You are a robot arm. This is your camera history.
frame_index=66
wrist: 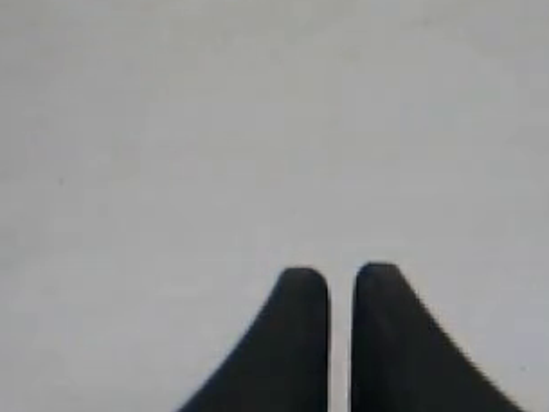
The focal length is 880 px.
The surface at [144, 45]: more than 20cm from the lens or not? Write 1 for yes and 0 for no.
1
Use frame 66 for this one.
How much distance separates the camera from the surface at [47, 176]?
About 28.2cm.
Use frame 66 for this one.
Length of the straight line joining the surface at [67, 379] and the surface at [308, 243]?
About 7.9cm.
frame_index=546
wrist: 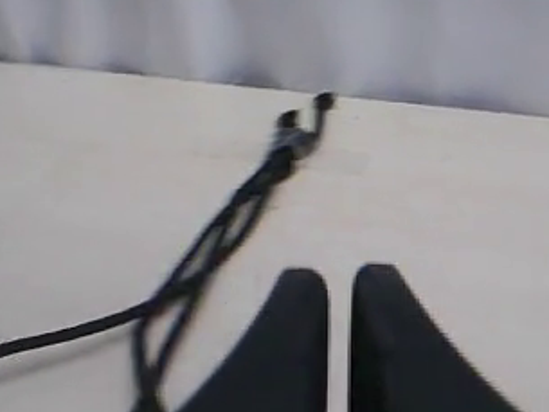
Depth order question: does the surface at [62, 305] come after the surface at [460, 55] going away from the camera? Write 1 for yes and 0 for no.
0
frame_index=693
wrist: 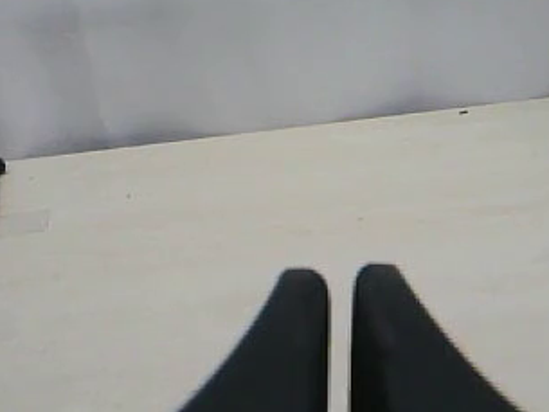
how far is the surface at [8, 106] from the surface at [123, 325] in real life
About 30.0cm.
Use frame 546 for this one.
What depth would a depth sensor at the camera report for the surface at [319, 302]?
About 10.5cm.
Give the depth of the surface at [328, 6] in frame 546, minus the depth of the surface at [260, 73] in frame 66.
45.0cm.
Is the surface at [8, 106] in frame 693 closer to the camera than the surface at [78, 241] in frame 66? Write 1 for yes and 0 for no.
0
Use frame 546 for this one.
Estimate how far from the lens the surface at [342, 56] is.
About 75.4cm.
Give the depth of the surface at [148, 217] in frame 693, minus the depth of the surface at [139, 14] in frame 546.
-15.5cm.
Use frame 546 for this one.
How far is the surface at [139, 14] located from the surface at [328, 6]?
About 18.1cm.
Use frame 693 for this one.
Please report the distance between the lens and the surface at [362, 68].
About 73.6cm.
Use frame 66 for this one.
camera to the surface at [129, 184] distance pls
About 27.8cm.
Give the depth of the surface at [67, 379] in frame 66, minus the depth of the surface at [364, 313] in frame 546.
16.1cm.
